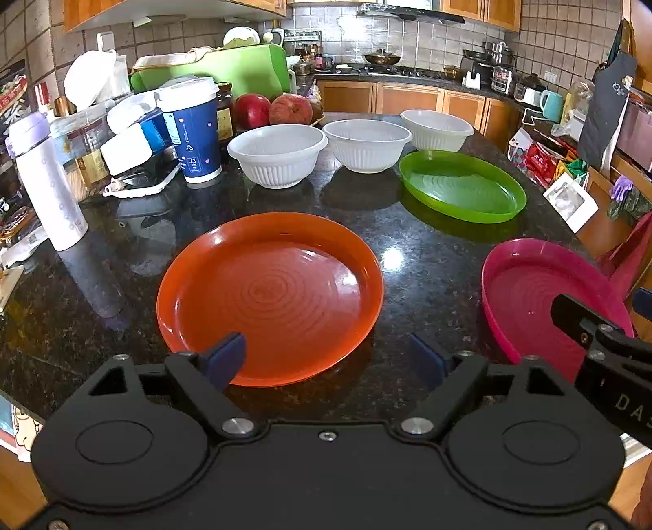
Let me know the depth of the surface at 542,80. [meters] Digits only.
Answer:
1.745
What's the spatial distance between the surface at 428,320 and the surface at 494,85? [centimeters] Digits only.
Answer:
287.9
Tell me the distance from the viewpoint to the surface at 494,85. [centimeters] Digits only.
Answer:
209.7
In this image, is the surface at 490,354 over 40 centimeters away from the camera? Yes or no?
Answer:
No
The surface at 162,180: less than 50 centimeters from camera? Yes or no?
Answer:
Yes
